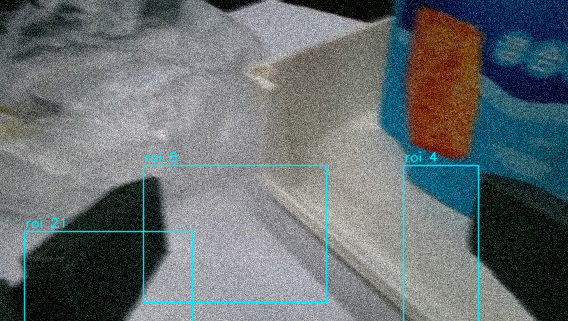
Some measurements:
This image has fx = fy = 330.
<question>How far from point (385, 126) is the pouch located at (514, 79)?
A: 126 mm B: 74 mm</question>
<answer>A: 126 mm</answer>
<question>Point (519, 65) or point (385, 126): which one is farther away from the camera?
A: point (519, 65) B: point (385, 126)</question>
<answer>B: point (385, 126)</answer>
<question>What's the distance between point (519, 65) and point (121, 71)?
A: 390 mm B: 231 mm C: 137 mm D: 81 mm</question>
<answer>A: 390 mm</answer>
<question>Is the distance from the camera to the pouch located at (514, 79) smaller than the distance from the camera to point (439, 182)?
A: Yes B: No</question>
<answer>A: Yes</answer>
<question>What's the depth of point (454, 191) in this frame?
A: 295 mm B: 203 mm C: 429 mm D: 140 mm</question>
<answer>B: 203 mm</answer>
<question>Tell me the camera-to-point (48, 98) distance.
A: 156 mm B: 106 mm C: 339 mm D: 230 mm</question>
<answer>C: 339 mm</answer>
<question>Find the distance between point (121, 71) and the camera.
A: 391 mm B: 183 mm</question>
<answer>A: 391 mm</answer>
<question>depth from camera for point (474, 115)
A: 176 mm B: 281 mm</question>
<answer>A: 176 mm</answer>
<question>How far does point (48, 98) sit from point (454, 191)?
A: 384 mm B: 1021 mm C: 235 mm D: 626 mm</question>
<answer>A: 384 mm</answer>
